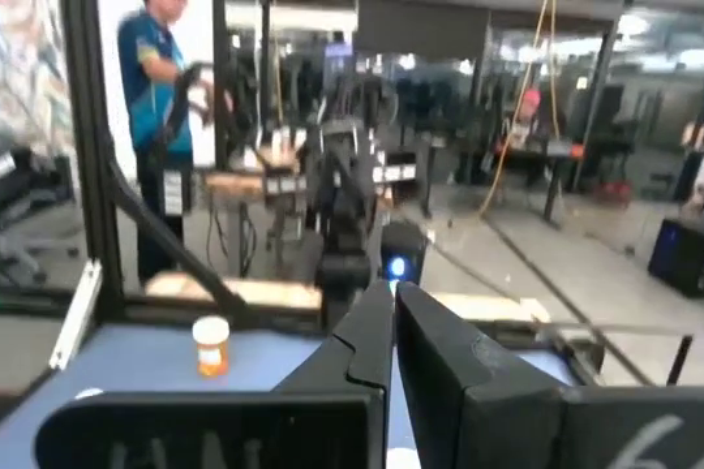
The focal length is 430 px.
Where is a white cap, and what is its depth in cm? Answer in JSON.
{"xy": [211, 327], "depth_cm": 56.5}
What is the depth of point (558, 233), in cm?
396.1
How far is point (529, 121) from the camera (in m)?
4.135
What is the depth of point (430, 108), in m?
4.058
